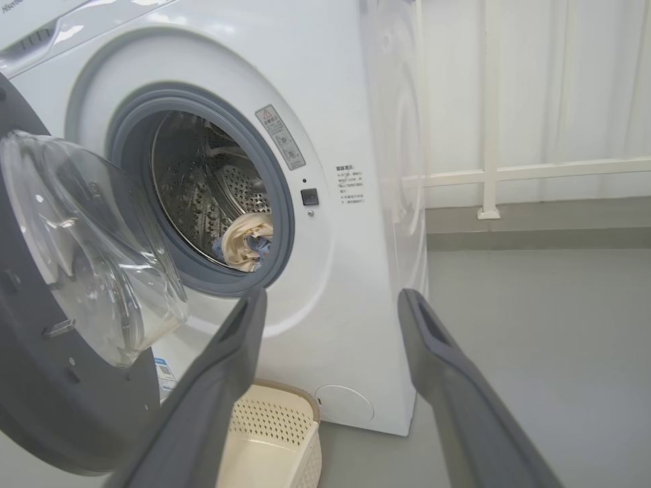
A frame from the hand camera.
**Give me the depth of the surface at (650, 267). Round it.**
94 centimeters

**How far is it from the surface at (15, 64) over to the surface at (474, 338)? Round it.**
102 centimeters

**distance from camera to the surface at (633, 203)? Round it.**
116 centimeters

